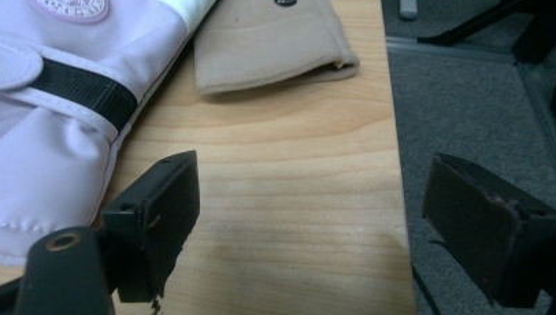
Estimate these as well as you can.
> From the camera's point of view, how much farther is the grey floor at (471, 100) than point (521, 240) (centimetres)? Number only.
95.0
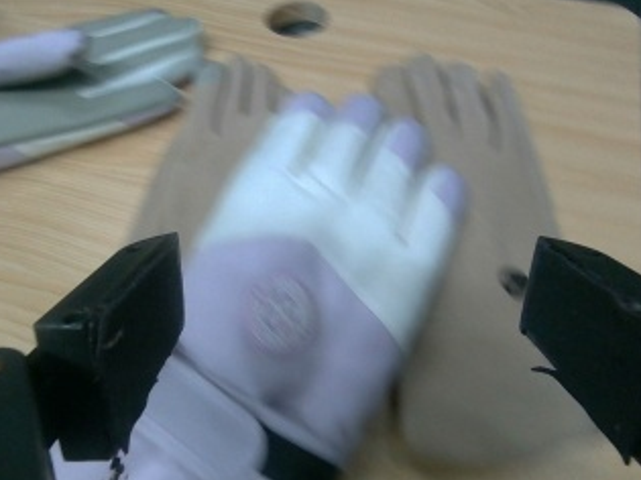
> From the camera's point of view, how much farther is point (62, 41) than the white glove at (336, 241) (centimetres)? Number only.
5.6
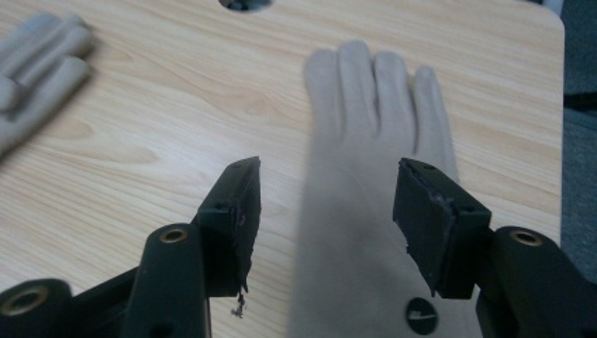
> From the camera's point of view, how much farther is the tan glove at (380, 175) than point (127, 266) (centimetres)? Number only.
2.5
